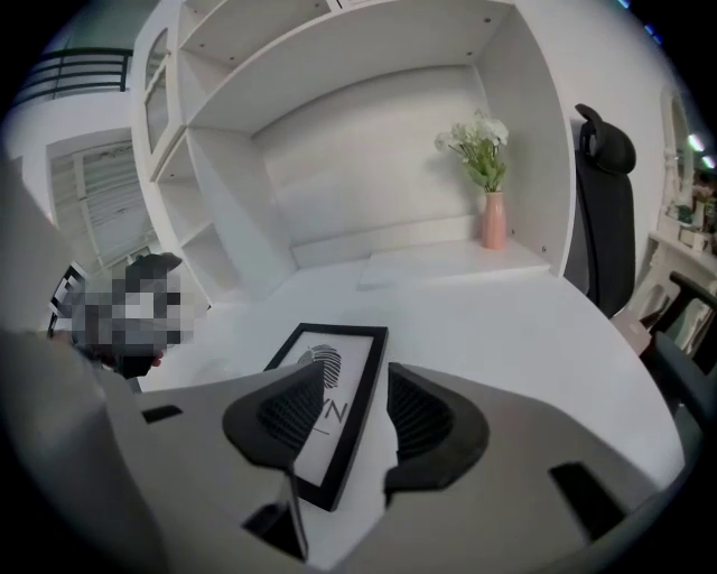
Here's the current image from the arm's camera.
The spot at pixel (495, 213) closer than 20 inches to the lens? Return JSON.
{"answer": true}
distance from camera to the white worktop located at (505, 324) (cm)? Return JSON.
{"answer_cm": 17.6}
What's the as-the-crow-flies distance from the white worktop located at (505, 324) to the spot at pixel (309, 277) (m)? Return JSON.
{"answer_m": 0.477}
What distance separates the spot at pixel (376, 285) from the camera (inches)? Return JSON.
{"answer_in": 13.4}
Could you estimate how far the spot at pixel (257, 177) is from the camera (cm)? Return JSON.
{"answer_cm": 44.0}
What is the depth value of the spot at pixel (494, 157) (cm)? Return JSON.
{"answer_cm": 22.5}
